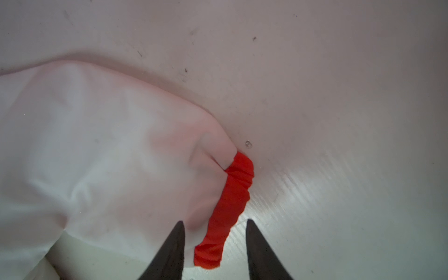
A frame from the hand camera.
range to the red cuff at (x=230, y=201): 12 centimeters
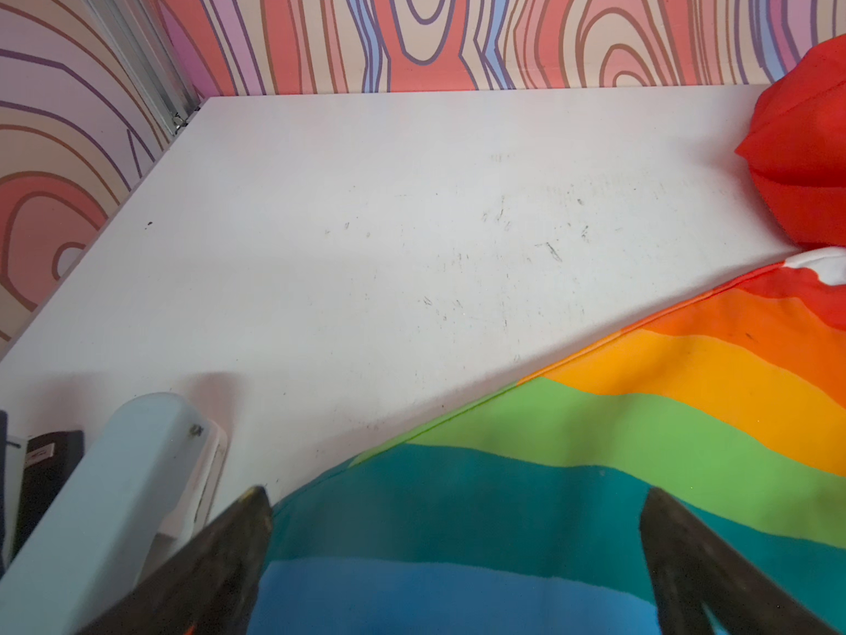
range to the rainbow sleeve at (x=661, y=431): 15 centimeters
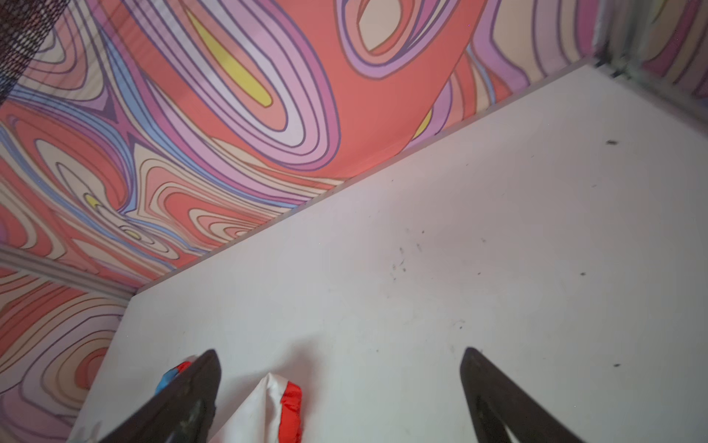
range to the white sleeve at (x=269, y=406): 27 centimeters
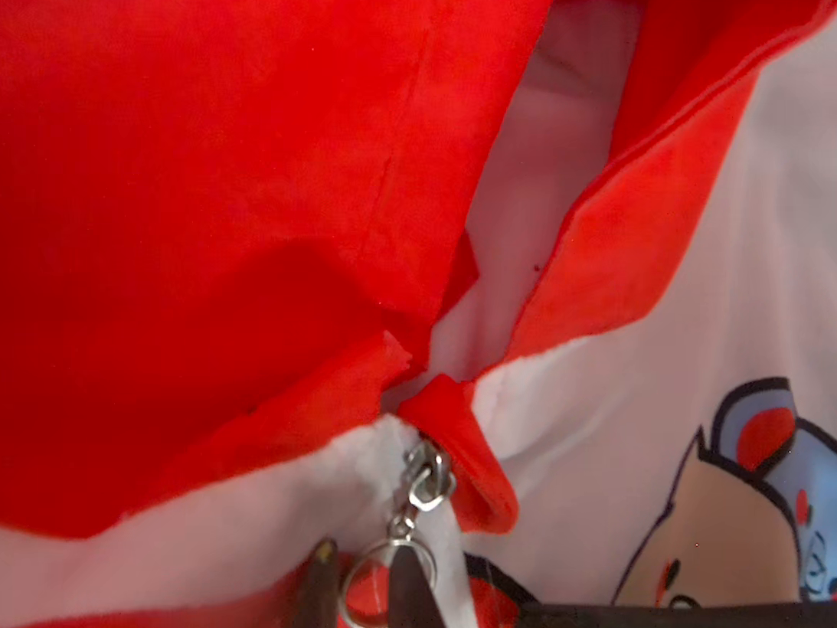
range to the slider at (x=429, y=487): 11 centimeters
